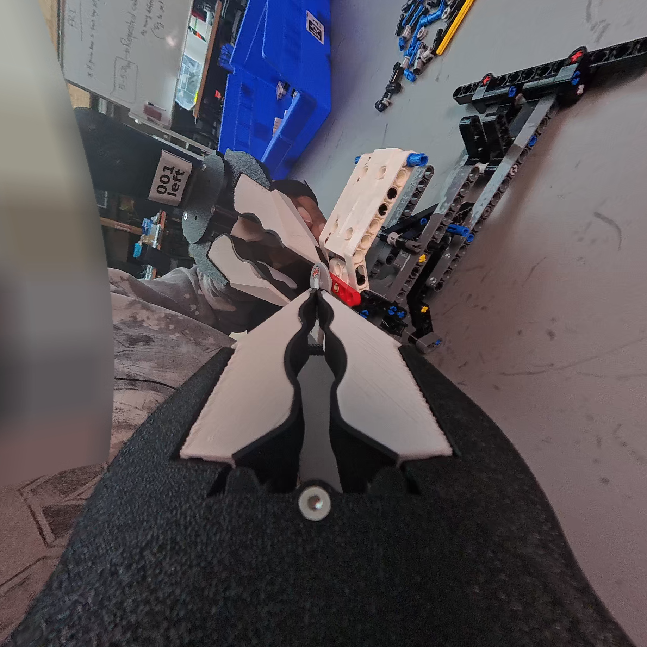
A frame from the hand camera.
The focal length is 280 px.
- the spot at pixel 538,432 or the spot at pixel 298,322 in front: The spot at pixel 298,322.
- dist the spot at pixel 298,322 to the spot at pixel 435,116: 222 millimetres.
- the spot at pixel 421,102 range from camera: 238 millimetres.
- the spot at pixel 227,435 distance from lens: 67 millimetres.
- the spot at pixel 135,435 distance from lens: 67 millimetres.
